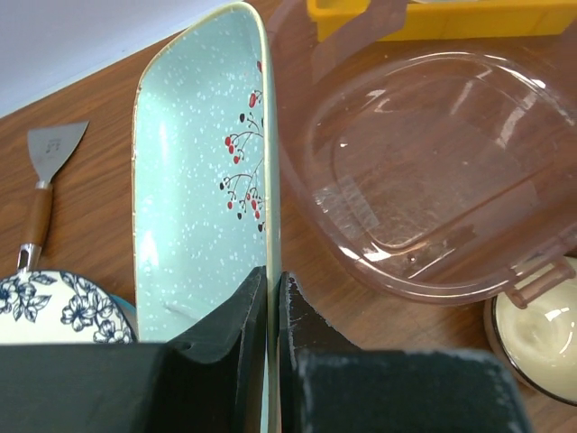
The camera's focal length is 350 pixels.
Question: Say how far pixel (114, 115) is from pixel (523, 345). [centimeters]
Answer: 58 cm.

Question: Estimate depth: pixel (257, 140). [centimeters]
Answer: 17 cm.

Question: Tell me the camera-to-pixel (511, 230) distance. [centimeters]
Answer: 40 cm.

